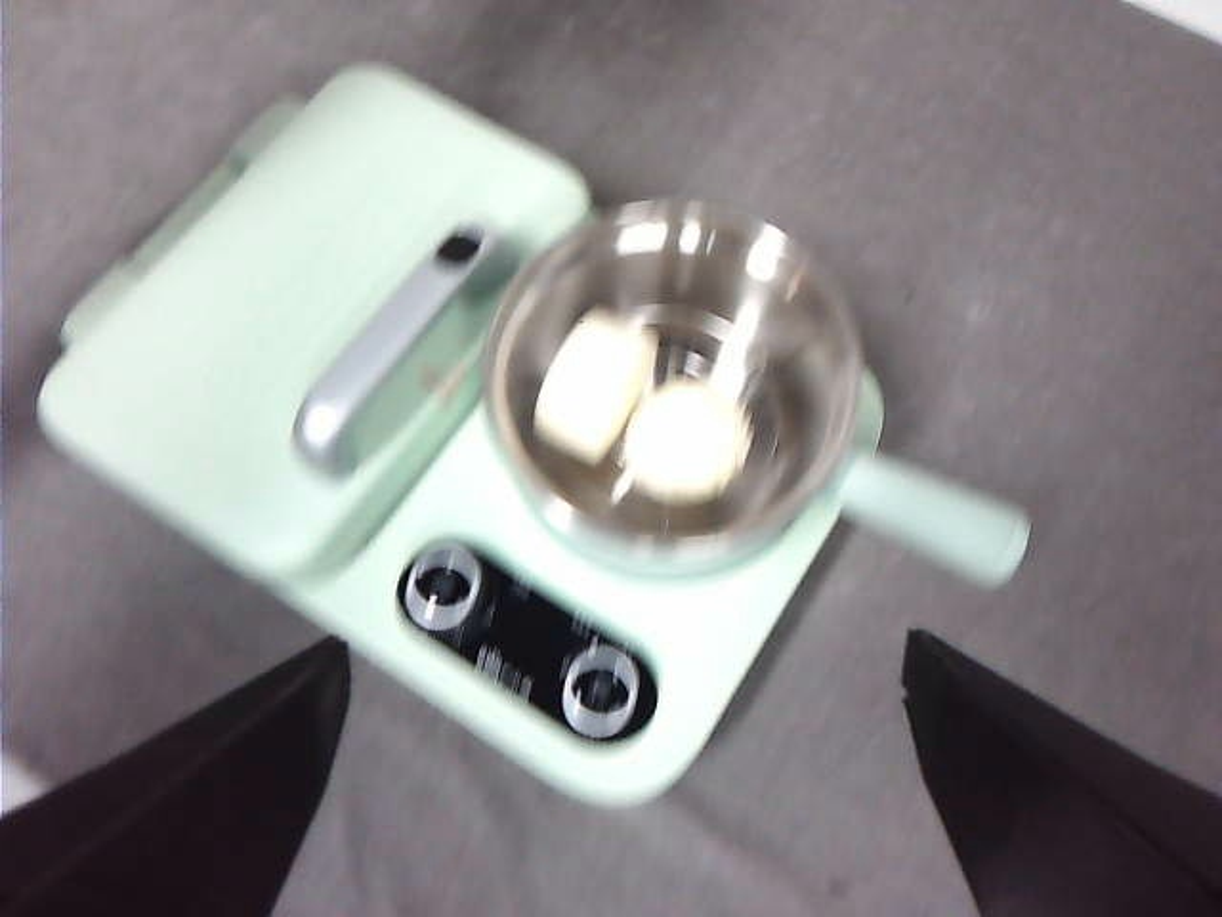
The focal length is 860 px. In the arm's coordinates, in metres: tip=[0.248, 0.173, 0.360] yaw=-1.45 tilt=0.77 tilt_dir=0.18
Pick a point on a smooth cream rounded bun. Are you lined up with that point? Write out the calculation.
Smooth cream rounded bun: pixel (690, 430)
Spot straight below the gripper: (653, 768)
Offset right in the image: about 0.016 m
Offset up in the image: about 0.130 m
Image right, in the arm's axes = (cos(yaw), sin(yaw)) = (cos(-1.45), sin(-1.45)) = (0.121, -0.993)
Image up, in the arm's axes = (-sin(yaw), cos(yaw)) = (0.993, 0.121)
Move = offset right * image right + offset up * image up = 0.016 * (0.121, -0.993) + 0.130 * (0.993, 0.121) = (0.131, 0.000) m
Target = tip + move = (0.248, 0.173) + (0.131, 0.000) = (0.379, 0.173) m
Length of the move = sqrt(0.131^2 + 0.000^2) = 0.131 m
Lined up (within 0.02 m)? 0.131 >= 0.02, so no
